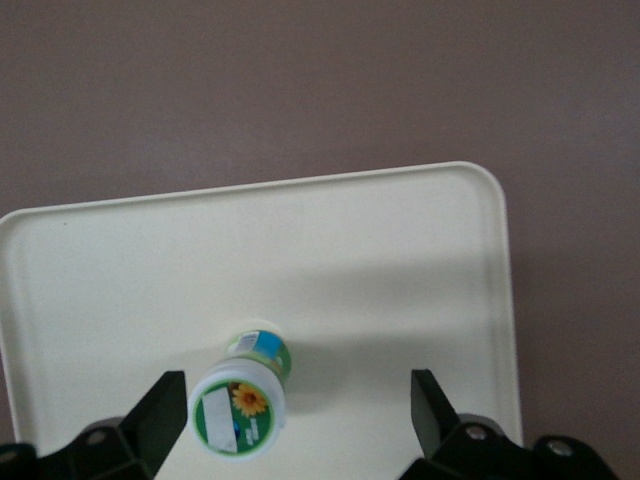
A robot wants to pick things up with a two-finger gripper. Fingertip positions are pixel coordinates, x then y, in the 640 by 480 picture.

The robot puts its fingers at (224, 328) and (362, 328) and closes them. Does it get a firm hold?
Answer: No

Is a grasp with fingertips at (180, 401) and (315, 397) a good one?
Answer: Yes

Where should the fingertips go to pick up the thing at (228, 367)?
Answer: [[191, 368], [302, 414]]

